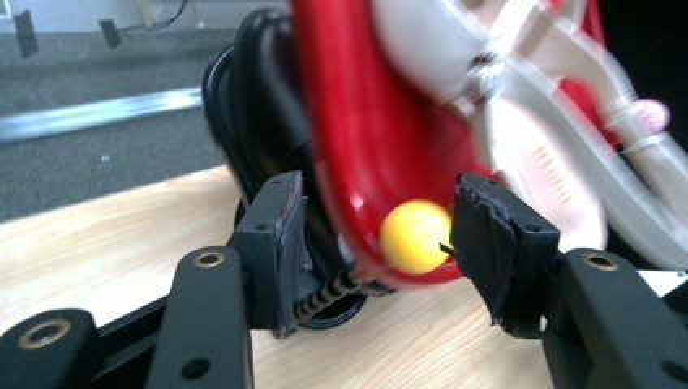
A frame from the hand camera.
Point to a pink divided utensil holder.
The camera can't see the pink divided utensil holder from here.

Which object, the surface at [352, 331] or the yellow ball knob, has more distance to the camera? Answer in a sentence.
Ranking the surface at [352, 331] and the yellow ball knob by depth, the farther comes out as the surface at [352, 331].

